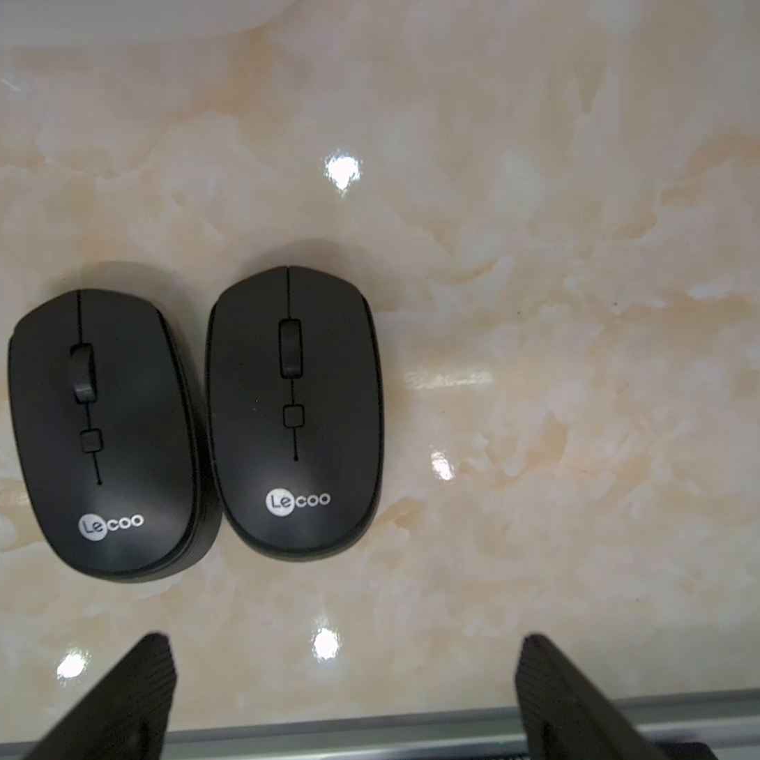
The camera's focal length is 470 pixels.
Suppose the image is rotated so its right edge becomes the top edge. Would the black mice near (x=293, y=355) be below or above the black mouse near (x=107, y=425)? above
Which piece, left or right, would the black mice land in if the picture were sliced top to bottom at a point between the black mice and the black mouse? right
